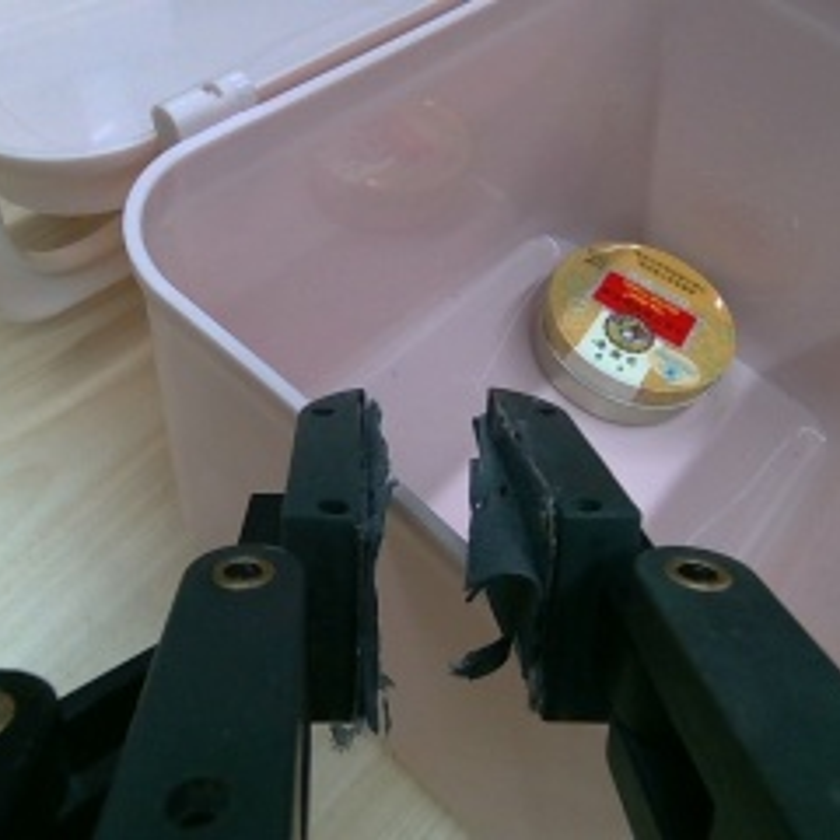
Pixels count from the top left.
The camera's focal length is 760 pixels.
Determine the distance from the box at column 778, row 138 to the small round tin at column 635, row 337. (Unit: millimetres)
77 millimetres.
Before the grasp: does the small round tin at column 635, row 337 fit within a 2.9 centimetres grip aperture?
Nope.
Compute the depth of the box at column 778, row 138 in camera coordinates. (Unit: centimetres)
24.3 centimetres.
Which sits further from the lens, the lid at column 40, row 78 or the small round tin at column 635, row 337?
The small round tin.
